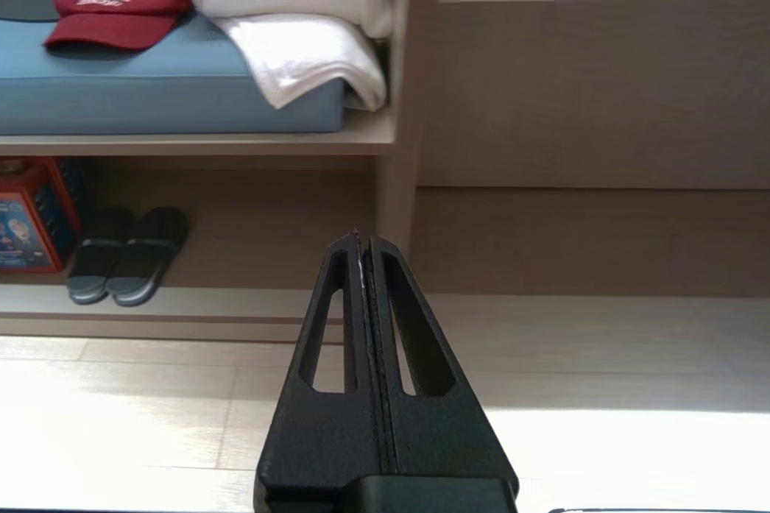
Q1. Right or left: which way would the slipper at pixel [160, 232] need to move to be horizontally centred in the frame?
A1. right

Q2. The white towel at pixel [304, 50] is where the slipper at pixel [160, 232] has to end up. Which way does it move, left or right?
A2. right

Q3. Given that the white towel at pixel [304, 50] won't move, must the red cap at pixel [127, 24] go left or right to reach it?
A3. right

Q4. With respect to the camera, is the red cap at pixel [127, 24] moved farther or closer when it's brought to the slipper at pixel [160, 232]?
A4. farther

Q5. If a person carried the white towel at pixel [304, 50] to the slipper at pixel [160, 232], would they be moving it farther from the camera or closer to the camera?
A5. farther

